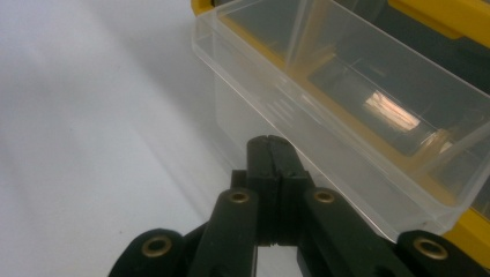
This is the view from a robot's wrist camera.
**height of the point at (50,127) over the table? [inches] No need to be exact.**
Around 0 inches

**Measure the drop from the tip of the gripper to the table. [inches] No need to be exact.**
Around 3 inches

